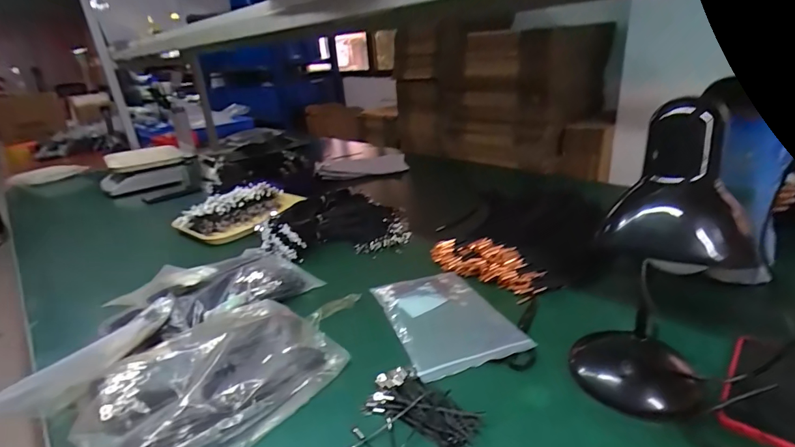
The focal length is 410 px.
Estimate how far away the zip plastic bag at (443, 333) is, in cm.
61.1
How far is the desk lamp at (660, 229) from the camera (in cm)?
39.9
